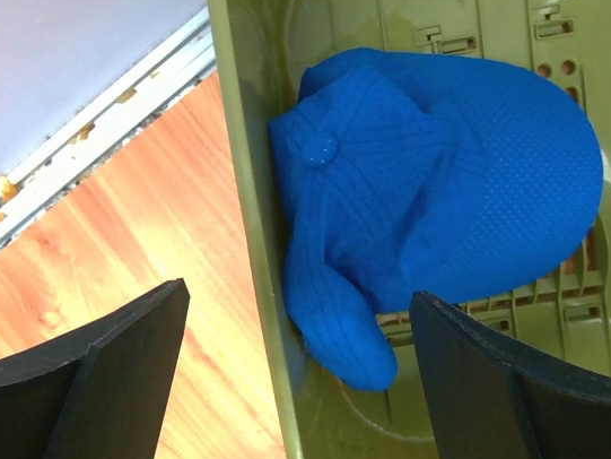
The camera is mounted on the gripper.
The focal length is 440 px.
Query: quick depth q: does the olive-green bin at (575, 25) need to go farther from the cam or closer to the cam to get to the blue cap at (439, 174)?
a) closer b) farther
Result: a
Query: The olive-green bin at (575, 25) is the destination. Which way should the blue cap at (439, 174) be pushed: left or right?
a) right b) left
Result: a
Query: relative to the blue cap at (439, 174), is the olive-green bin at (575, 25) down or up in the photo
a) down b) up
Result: b
